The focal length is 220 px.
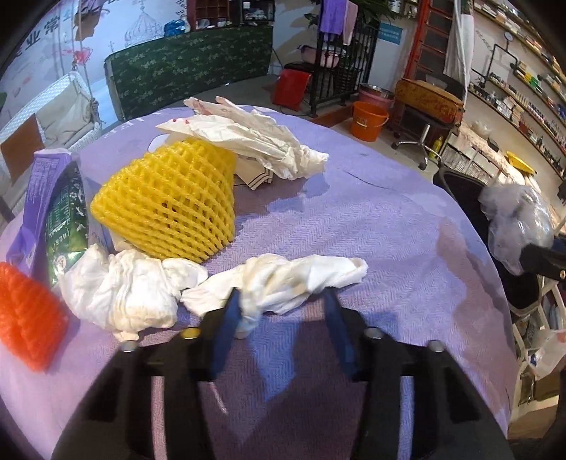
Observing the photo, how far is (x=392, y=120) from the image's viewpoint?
5.531 ft

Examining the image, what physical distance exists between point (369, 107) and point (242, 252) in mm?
1871

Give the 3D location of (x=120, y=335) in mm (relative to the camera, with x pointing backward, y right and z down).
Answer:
(-92, -97, 58)

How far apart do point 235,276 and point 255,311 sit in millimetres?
23

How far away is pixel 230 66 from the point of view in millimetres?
1815

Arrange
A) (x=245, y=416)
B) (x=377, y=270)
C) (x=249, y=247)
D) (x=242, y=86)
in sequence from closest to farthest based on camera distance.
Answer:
(x=245, y=416) → (x=377, y=270) → (x=249, y=247) → (x=242, y=86)

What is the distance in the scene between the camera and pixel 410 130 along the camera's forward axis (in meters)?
1.60

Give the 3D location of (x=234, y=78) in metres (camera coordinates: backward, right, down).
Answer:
(-1.962, -0.579, -1.848)

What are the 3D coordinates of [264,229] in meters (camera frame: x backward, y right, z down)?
(-0.162, -0.015, -0.007)

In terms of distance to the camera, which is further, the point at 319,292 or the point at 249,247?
the point at 249,247

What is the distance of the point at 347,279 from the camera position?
11.2 centimetres

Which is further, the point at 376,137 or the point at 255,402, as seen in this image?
the point at 376,137

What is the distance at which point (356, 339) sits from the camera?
0.07 m

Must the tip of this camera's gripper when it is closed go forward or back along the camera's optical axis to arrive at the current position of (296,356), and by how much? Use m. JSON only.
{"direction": "back", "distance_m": 0.029}

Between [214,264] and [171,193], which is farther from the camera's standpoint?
[214,264]

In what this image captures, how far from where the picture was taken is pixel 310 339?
10.7cm

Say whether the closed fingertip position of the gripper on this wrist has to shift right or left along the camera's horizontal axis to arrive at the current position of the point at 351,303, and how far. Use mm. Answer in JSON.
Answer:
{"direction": "right", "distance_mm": 38}

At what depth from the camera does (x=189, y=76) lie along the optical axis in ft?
5.18

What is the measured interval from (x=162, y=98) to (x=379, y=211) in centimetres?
228.0

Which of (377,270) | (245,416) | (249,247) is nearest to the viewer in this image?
(245,416)

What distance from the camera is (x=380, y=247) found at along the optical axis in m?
0.14

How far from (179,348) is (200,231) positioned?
0.07 metres

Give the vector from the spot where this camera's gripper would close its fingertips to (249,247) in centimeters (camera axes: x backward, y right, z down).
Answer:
(-2.1, -2.4, -2.8)

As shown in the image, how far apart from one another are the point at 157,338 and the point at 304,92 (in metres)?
1.72

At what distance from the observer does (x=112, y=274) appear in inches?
3.76

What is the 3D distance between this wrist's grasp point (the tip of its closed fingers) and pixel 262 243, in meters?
0.04

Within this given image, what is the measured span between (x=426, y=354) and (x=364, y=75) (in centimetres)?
250.2
